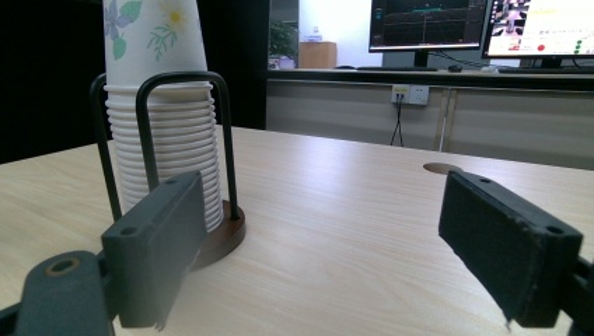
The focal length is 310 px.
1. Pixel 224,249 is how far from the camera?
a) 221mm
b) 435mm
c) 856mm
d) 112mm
a) 221mm
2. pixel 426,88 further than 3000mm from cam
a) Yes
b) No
b) No
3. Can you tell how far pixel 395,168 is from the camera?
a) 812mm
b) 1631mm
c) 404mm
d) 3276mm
c) 404mm
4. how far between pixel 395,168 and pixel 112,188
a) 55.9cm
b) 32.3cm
b) 32.3cm
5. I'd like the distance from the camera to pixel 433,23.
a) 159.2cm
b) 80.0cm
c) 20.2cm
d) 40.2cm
a) 159.2cm
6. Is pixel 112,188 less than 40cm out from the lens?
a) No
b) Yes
b) Yes
